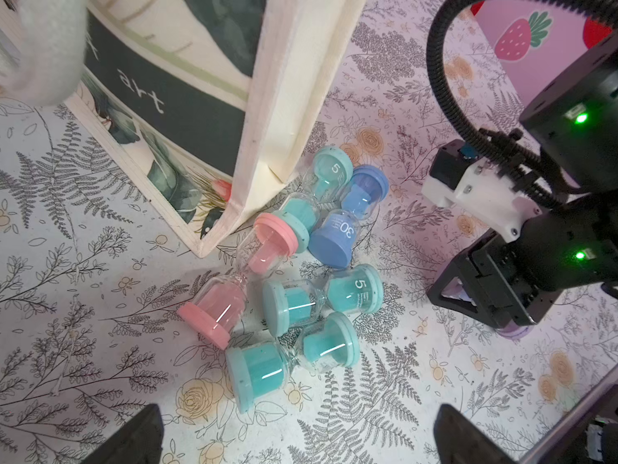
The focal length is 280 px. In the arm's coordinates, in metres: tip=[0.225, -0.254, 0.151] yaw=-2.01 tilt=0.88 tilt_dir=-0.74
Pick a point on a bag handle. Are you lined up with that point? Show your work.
Bag handle: pixel (40, 80)
Going straight down, the gripper lands at: (251, 391)
Gap right in the picture: about -0.100 m
Gap up in the picture: about 0.104 m
Picture right, in the arm's axes = (cos(yaw), sin(yaw)) = (cos(-2.01), sin(-2.01)) = (-0.425, -0.905)
Picture up, in the arm's axes = (-sin(yaw), cos(yaw)) = (0.905, -0.425)
Move = gap right * picture right + gap up * picture up = -0.100 * (-0.425, -0.905) + 0.104 * (0.905, -0.425) = (0.137, 0.046) m
New position = tip + move = (0.225, -0.254) + (0.137, 0.046) = (0.362, -0.208) m
Distance to move = sqrt(0.137^2 + 0.046^2) = 0.145 m
Lined up (within 0.02 m)? 0.145 >= 0.02, so no
